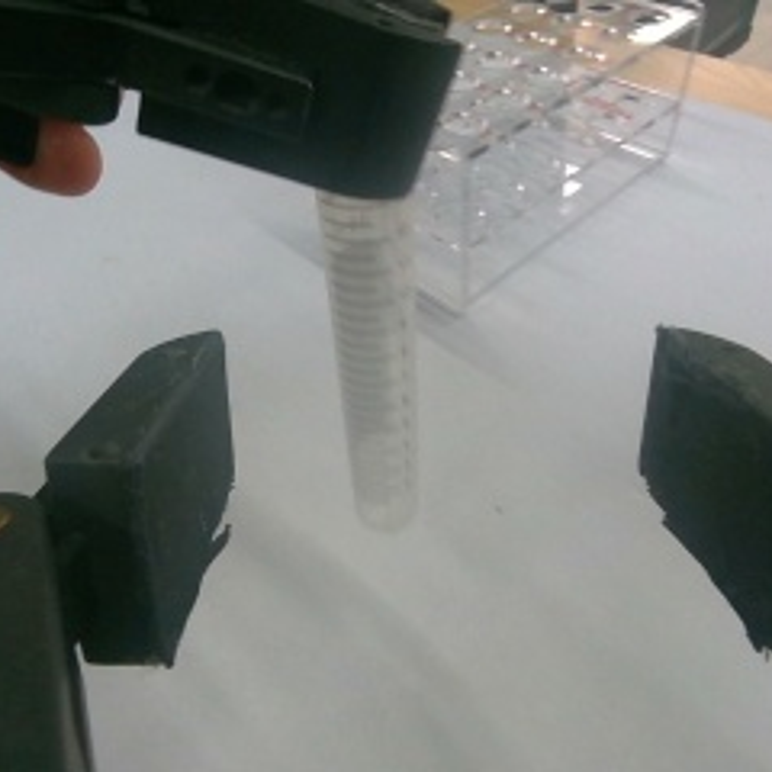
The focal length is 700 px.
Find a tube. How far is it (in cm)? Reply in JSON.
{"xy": [377, 361], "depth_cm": 13.6}
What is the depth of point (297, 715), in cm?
18.2
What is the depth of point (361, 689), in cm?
18.6
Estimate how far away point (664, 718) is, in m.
0.176
